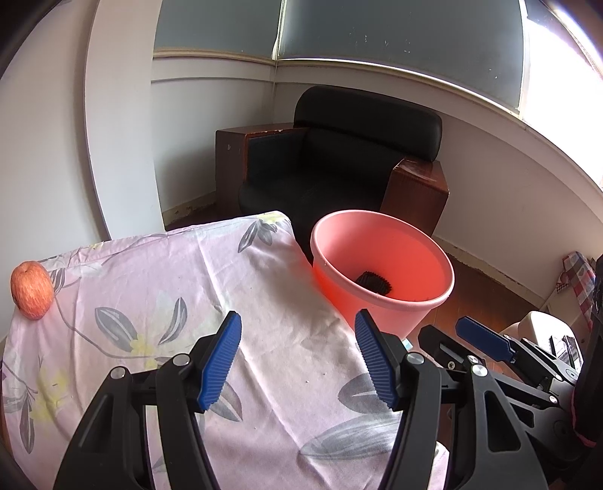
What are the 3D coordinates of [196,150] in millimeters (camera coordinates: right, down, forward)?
(-596, -612, 1149)

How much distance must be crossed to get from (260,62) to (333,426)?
168.1cm

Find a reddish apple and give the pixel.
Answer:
[31,290]

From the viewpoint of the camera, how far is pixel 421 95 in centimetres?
88.2

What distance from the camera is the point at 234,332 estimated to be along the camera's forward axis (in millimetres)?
106

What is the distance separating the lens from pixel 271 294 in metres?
0.276

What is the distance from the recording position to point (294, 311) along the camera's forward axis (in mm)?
258

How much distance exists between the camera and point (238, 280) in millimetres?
288

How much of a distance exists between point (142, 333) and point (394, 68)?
1.441m

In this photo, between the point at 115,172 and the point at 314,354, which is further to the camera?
the point at 115,172

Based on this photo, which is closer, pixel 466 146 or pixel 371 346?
pixel 371 346

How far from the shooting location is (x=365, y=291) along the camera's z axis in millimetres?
238

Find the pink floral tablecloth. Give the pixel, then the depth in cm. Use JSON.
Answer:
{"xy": [180, 285], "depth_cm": 26.6}

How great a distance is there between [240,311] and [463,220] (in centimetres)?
139.3

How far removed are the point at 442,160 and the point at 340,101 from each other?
644 mm

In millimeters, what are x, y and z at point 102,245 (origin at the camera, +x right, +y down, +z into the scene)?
(-319, -17, 274)

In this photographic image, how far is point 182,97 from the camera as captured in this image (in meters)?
0.878

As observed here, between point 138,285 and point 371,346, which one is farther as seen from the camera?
point 138,285

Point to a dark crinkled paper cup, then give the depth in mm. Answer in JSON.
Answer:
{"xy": [375, 282], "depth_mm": 436}

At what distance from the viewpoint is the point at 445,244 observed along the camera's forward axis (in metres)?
1.264
